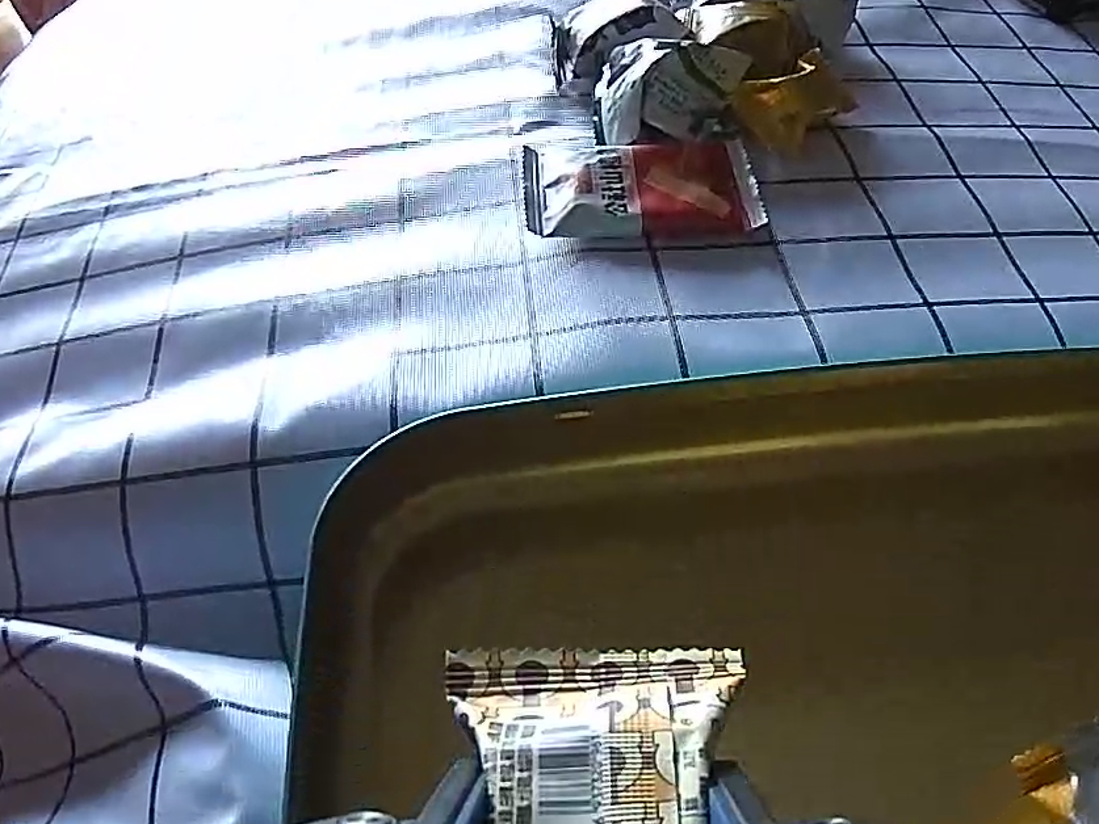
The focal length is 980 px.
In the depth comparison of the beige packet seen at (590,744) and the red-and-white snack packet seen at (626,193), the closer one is the beige packet.
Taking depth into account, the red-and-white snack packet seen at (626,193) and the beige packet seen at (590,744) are 22.0 cm apart.
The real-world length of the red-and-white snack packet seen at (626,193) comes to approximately 7.9 cm.
